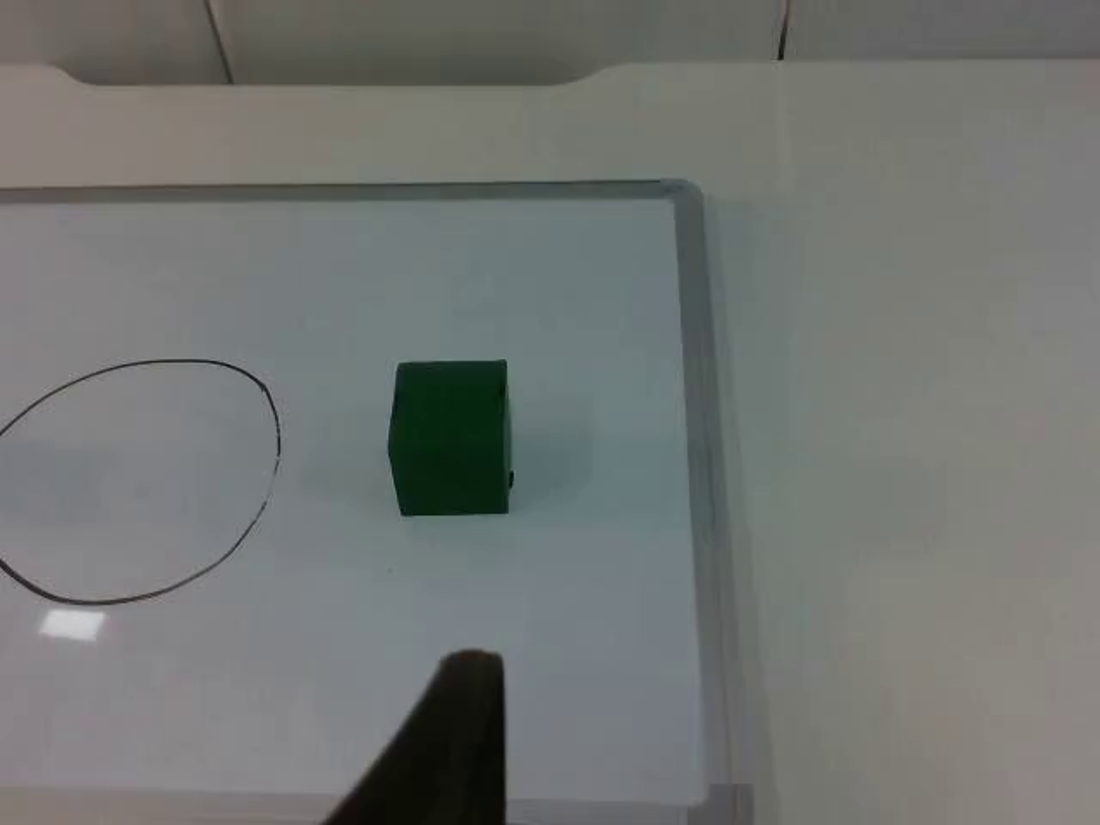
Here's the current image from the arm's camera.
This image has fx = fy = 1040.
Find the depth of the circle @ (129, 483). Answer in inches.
19.5 in
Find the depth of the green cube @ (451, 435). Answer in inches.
17.3 in
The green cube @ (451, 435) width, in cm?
5.1 cm
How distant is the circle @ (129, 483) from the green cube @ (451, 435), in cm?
16.7 cm
